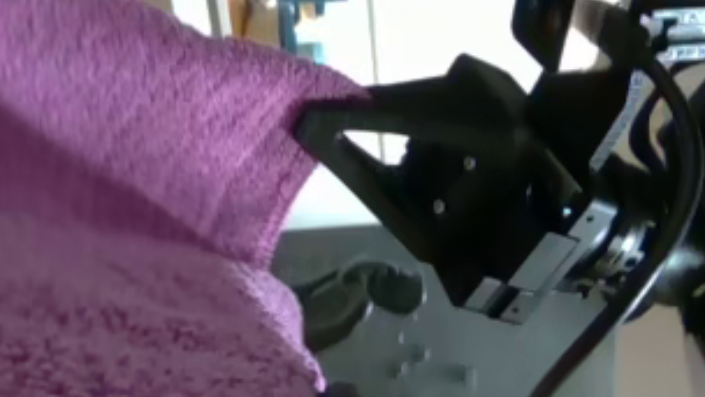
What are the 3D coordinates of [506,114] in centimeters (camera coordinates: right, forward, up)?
(5.7, 28.5, 3.2)

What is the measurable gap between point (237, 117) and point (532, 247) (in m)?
0.11

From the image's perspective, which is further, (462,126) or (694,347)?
(694,347)

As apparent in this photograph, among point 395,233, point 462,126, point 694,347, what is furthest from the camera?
point 694,347

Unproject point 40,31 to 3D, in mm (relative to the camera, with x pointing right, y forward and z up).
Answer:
(-96, 223, 51)

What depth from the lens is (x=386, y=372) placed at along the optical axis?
3.55m

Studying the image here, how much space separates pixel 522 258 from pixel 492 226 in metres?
0.02

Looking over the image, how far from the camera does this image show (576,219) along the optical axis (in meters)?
0.26

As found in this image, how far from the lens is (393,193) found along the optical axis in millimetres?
291

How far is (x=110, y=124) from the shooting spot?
23.3 centimetres

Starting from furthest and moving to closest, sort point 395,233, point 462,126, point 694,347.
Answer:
point 694,347 > point 395,233 > point 462,126

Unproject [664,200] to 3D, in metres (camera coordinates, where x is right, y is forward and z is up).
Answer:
(0.122, 0.306, 0.000)

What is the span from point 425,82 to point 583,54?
0.190ft

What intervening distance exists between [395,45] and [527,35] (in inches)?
122.86

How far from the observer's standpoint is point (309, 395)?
8.9cm

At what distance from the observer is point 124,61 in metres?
0.23

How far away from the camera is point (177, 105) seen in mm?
238

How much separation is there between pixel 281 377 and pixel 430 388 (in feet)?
11.73

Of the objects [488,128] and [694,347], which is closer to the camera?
[488,128]

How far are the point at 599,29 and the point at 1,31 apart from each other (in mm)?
196

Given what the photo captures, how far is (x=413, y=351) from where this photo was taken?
349.4cm

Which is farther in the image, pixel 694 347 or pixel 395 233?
pixel 694 347

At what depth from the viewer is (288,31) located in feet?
4.38
